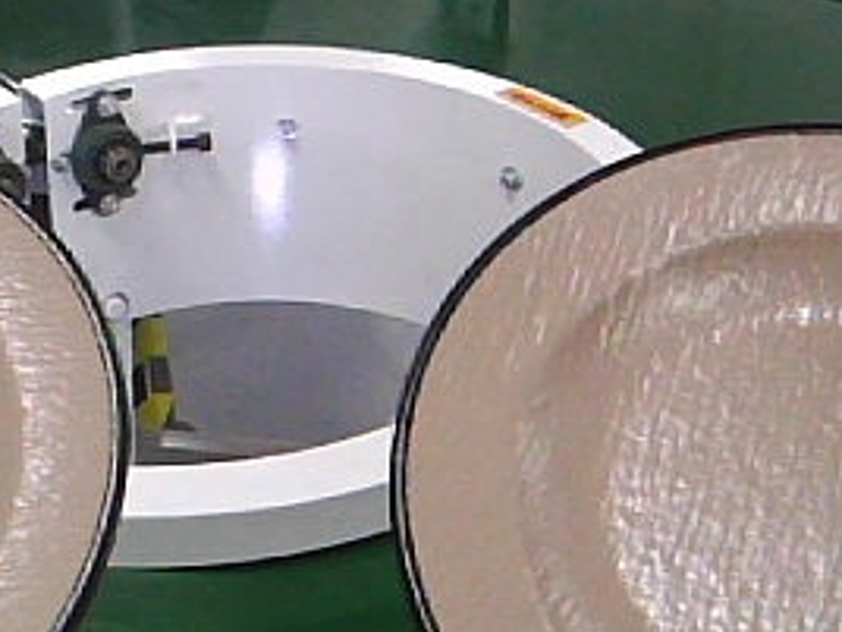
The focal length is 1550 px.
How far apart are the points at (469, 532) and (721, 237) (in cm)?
11.9
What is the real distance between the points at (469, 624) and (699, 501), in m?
0.077
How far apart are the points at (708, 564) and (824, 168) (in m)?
0.124
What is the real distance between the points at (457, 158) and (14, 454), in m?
0.862
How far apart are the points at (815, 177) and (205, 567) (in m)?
0.416
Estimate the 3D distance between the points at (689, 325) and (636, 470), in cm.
4.9
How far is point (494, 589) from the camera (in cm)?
38.6
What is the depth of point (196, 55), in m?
1.288
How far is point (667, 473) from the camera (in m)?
0.416
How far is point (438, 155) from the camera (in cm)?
126.4
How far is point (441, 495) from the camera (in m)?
0.401
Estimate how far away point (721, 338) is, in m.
0.439
